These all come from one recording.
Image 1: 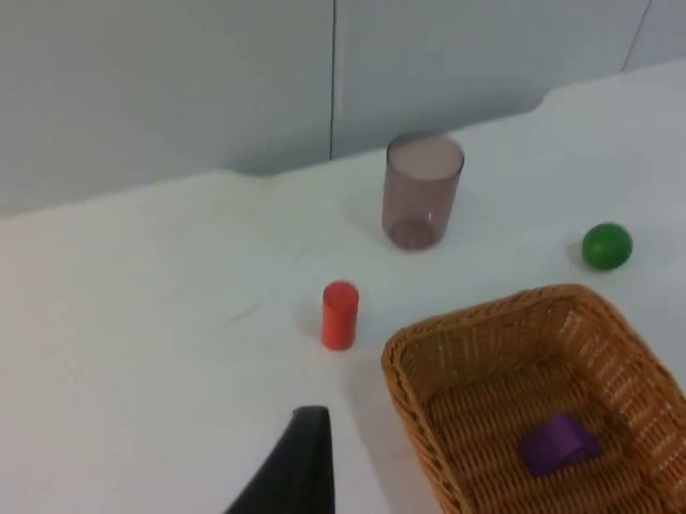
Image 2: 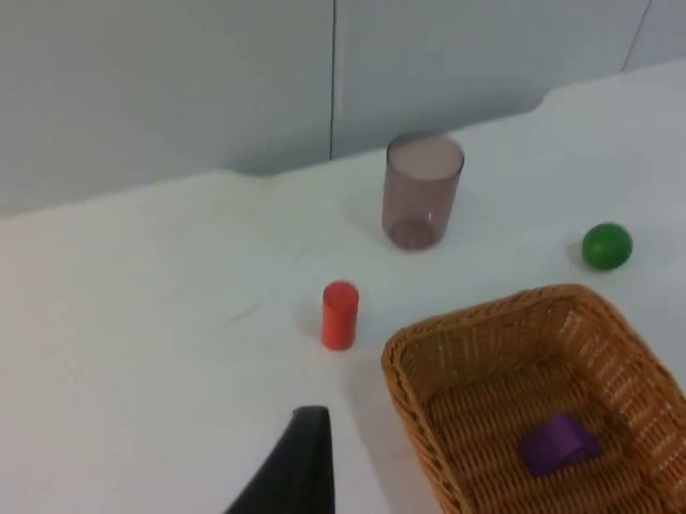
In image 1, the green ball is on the right.
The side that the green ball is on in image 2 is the right.
